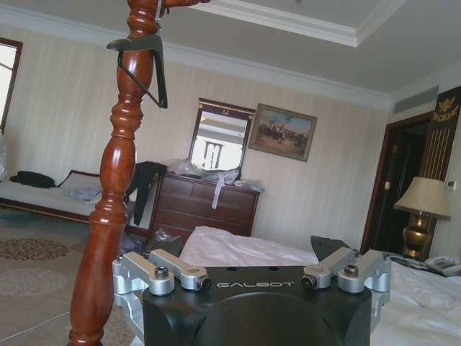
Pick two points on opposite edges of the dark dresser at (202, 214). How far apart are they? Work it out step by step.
Actual span ≈ 113.0 cm
Edges: (155, 205), (252, 224)
Span in pixels = sqrt((252 - 155)^2 + (224 - 205)^2) = 99 px
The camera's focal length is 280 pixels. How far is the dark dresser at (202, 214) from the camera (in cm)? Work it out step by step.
Distance = focal length * actual span / span in pixels = 280 * 113.0 / 99 = 319.6 cm
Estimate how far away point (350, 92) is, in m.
3.816
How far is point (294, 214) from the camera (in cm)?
379.5
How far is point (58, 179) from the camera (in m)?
3.621
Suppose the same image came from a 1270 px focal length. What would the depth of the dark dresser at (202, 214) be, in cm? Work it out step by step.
Distance = focal length * actual span / span in pixels = 1270 * 113.0 / 99 = 1449.6 cm
